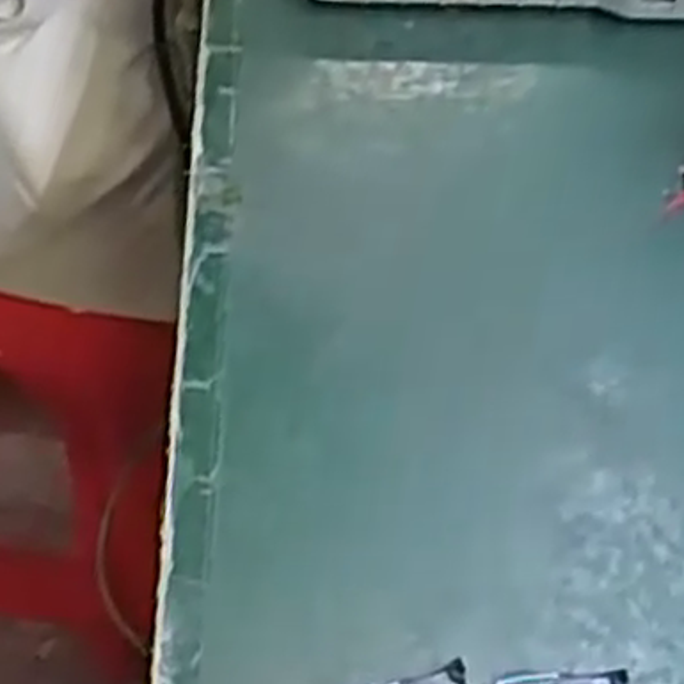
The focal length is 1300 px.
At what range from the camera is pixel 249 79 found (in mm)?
505

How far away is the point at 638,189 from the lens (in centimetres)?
47.3

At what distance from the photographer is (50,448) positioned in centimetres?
126.3

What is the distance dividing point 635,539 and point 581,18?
251mm

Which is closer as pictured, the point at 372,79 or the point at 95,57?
the point at 372,79

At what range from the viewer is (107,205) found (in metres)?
0.70

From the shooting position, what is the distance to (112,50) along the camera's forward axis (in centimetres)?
70.4

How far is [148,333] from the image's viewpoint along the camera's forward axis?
2.653 ft

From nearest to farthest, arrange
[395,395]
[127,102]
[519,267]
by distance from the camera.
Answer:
[395,395] < [519,267] < [127,102]

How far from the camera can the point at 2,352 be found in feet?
2.87

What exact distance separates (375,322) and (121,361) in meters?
0.45

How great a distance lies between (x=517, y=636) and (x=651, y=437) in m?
0.09

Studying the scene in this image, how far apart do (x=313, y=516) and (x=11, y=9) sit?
0.42 meters

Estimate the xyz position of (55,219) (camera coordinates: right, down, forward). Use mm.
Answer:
(-156, -67, 700)

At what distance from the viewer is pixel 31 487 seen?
1.27 metres

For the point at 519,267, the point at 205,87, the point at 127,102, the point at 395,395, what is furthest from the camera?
the point at 127,102

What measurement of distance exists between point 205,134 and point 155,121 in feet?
0.74

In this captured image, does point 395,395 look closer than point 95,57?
Yes

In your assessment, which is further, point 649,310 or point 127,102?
point 127,102

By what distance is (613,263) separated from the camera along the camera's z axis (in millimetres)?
459

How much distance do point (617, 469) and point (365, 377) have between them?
0.08m

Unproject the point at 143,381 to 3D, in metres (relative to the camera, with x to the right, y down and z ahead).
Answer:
(-0.131, 0.026, 0.847)

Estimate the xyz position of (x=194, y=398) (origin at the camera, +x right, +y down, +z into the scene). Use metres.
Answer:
(-0.045, 0.017, 0.398)
